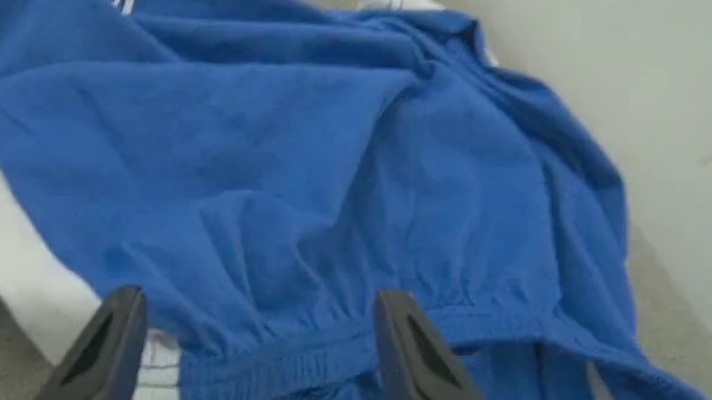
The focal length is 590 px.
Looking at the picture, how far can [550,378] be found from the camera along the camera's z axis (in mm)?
220

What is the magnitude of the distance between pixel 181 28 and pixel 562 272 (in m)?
0.171

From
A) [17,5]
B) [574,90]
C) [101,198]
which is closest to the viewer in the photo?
[101,198]

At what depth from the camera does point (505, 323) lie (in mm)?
206

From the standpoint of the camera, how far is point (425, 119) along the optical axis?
9.47 inches

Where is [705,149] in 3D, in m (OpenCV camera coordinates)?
(0.223, -0.032, 0.418)

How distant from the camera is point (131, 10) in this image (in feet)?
0.771

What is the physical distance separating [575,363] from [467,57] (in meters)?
0.133

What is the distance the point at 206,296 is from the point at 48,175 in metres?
0.058

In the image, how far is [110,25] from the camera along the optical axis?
0.662 ft

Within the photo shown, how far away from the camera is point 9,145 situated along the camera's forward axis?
0.515 feet

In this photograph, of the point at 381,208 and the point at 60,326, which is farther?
the point at 381,208

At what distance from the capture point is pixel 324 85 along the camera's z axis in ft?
0.727

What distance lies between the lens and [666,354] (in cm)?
28.9

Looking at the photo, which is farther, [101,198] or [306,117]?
[306,117]

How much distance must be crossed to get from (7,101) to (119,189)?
0.141ft

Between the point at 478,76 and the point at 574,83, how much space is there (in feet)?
0.805

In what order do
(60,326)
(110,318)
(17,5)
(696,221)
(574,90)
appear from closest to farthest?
(110,318) < (60,326) < (17,5) < (696,221) < (574,90)

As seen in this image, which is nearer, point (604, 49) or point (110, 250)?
point (110, 250)

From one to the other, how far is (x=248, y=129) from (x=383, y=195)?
5.6 cm

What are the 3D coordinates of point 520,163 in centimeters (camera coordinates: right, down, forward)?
(6.3, -1.4, 24.6)

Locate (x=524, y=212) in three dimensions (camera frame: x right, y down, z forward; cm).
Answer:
(6.2, 0.5, 23.5)

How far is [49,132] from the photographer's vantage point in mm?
167
